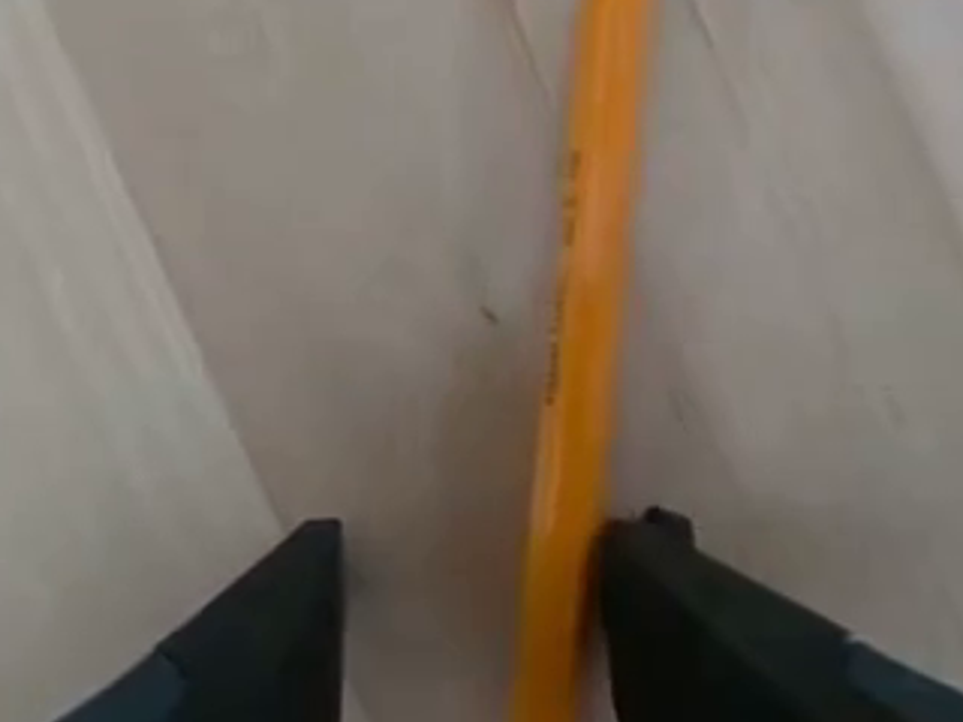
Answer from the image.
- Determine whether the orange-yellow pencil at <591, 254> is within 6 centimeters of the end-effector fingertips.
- yes
